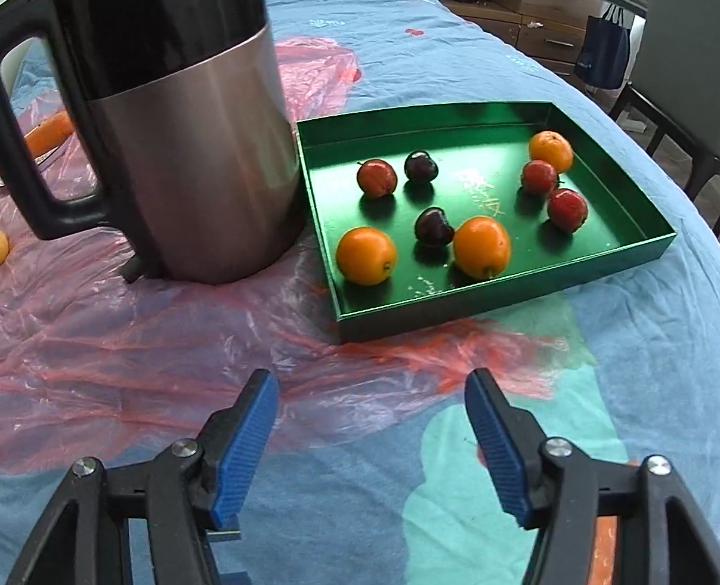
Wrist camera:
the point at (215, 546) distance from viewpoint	15.2 centimeters
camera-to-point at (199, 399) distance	19.6 centimeters
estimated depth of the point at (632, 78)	74.7 centimeters
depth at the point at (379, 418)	18.9 centimeters
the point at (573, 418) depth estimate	18.4 centimeters
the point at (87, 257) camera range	26.2 centimeters
